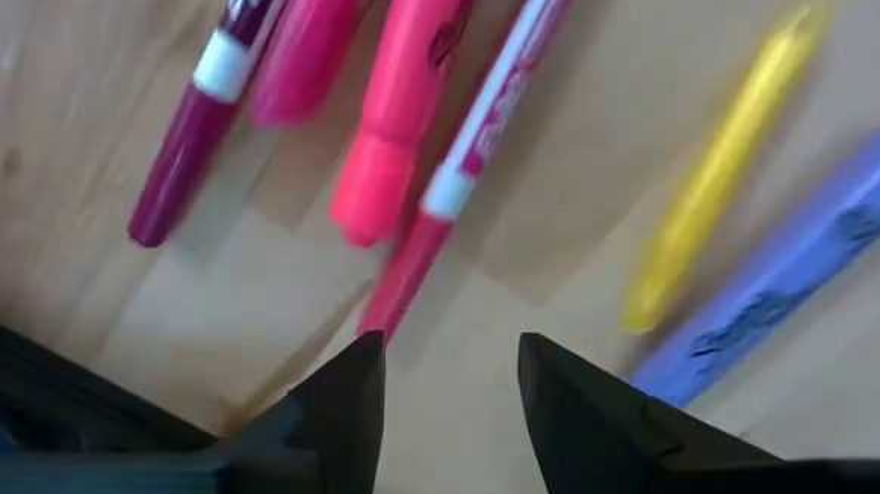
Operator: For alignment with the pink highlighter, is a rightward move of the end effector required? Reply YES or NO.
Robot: NO.
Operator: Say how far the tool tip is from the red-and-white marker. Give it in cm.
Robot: 4.8
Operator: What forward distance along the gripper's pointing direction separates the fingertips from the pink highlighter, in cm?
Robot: 2.1
